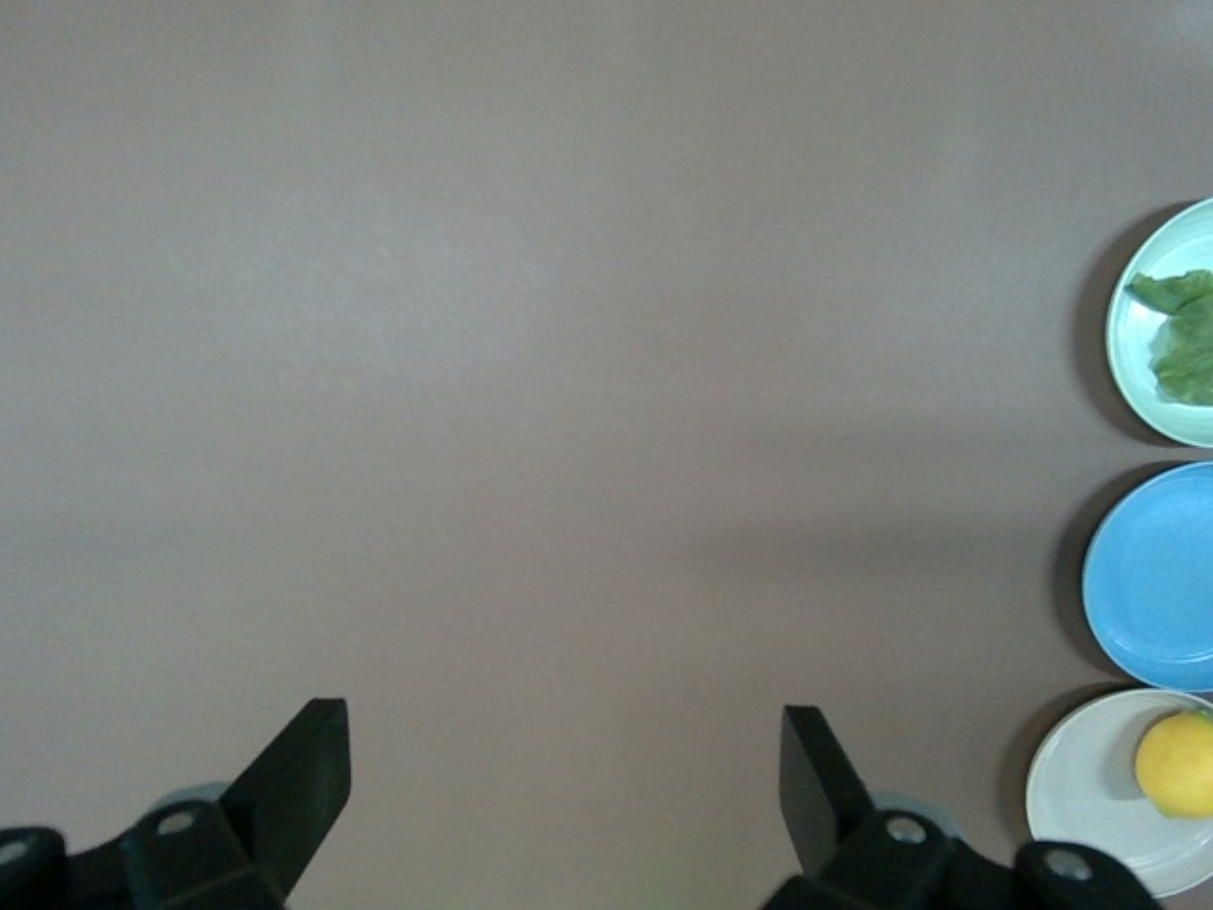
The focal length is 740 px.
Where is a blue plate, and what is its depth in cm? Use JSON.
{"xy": [1147, 577], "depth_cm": 61.9}
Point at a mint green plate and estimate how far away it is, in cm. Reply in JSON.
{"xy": [1177, 247], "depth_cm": 57.8}
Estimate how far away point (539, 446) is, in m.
0.62
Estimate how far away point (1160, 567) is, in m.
0.62
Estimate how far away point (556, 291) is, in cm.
60.1
